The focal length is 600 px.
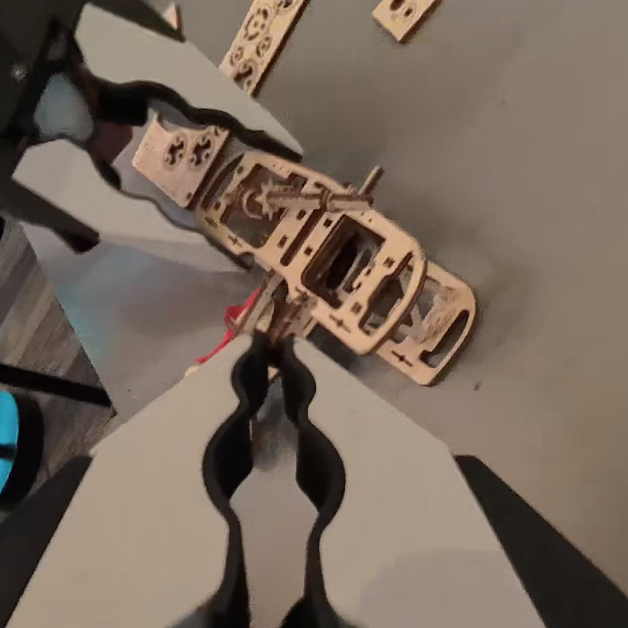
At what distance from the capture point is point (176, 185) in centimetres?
38.4

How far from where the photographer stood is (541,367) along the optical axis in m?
0.206

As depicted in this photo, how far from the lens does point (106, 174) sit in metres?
0.262

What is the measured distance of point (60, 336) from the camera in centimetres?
178.7

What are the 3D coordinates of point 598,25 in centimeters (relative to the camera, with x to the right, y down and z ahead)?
(10.0, -10.0, 24.0)

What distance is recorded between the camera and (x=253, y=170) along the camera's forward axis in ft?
0.867

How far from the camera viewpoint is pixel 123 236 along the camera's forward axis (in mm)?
254

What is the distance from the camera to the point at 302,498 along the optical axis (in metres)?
0.249

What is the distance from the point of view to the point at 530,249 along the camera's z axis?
22.5 cm

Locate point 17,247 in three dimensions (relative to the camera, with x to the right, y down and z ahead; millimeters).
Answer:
(-1106, -225, 2196)

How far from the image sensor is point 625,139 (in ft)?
0.714
